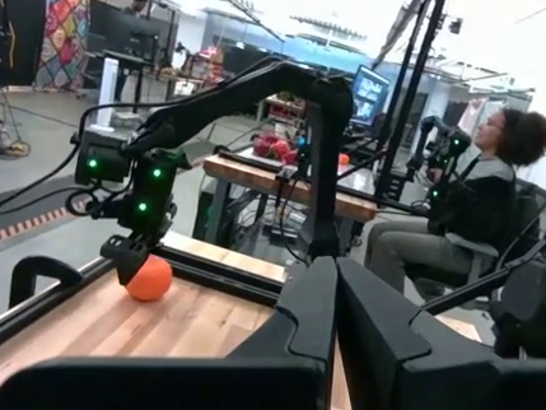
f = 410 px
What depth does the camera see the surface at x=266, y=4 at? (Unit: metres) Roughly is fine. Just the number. 5.17
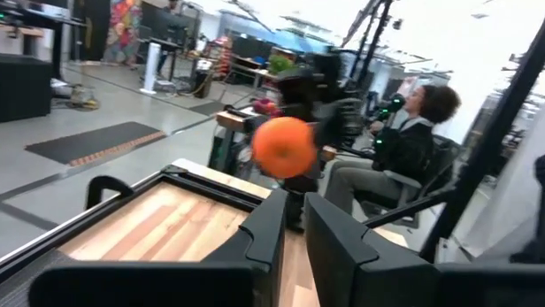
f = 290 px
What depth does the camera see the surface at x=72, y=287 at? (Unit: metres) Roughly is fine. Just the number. 0.03
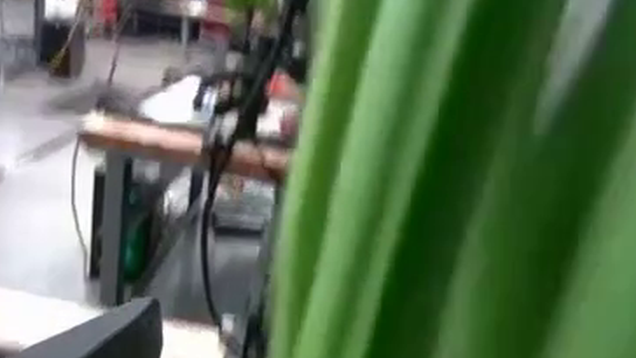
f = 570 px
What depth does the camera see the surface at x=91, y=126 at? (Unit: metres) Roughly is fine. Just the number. 1.43
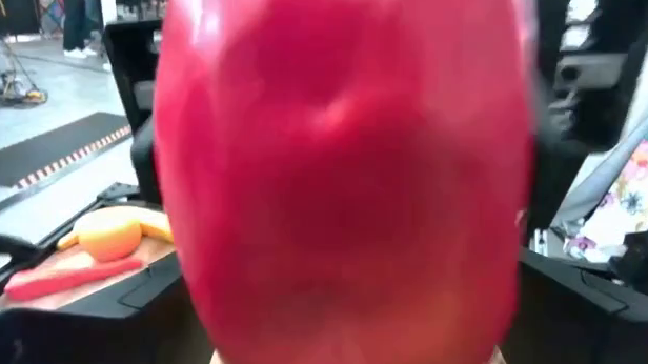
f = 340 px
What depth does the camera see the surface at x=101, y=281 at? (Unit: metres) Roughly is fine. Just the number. 0.46
